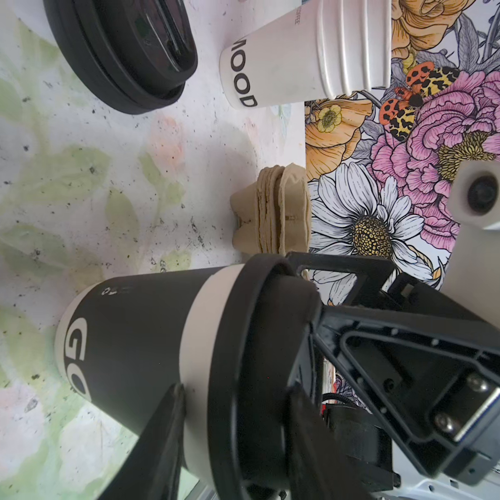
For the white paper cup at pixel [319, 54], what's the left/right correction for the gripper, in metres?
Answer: 0.073 m right
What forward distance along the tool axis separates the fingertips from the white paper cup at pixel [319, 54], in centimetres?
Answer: Roughly 22.8 cm
